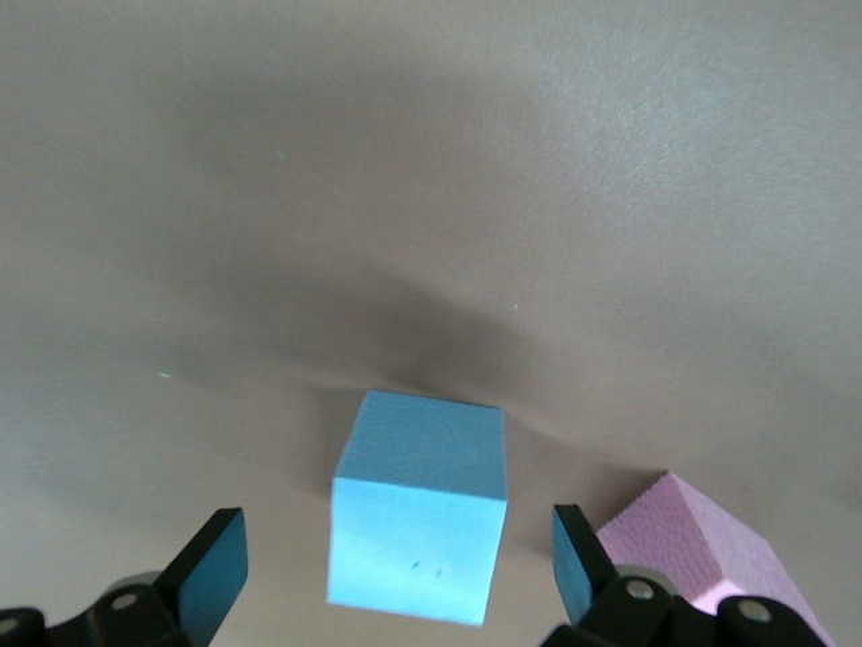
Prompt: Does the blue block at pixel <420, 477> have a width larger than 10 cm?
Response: No

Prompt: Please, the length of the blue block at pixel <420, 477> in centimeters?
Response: 8.1 cm

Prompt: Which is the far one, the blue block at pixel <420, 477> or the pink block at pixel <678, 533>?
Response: The pink block

